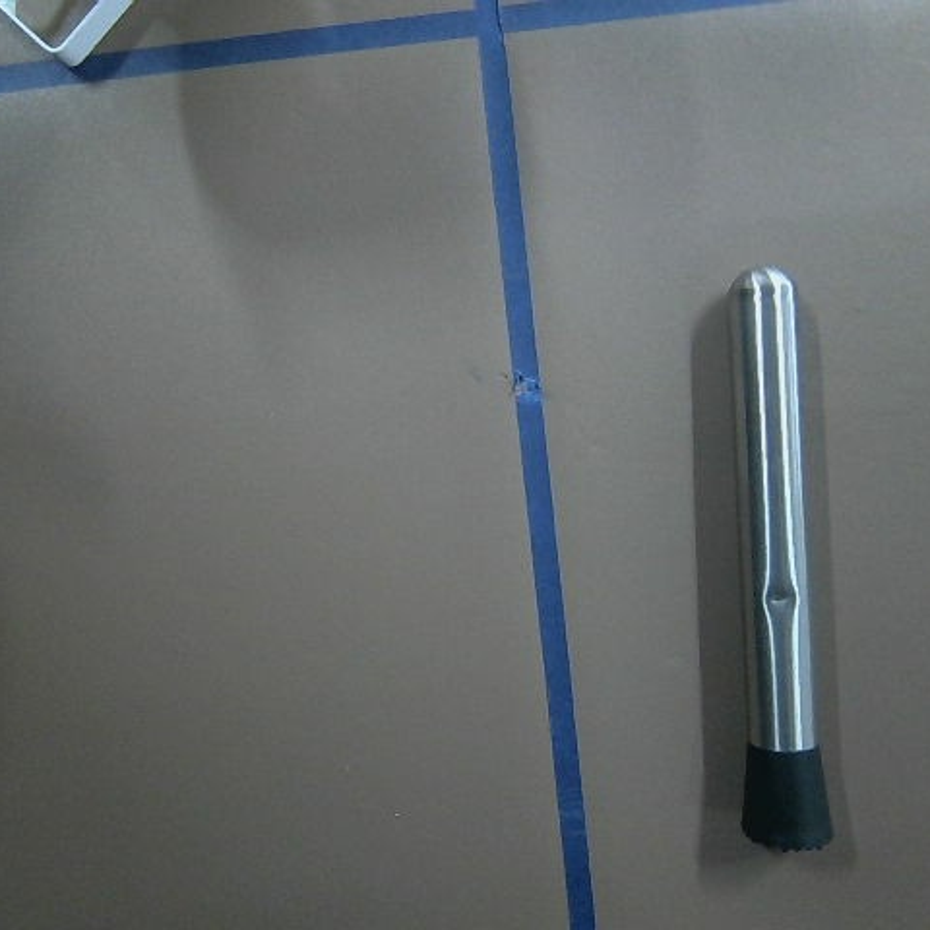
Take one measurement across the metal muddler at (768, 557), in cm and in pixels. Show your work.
Real size ≈ 20.6 cm
Edge pixels: (750, 273), (788, 849)
Size in the image = √((788 − 750)² + (849 − 273)²) = 577 px
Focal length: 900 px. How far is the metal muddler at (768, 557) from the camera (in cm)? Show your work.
Distance = focal length × real size ÷ size in the image = 900 × 20.6 ÷ 577 = 32.1 cm
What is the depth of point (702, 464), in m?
0.339
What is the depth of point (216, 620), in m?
0.343
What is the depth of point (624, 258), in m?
0.335
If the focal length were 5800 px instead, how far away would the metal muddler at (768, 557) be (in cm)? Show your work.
Distance = focal length × real size ÷ size in the image = 5800 × 20.6 ÷ 577 = 207.1 cm
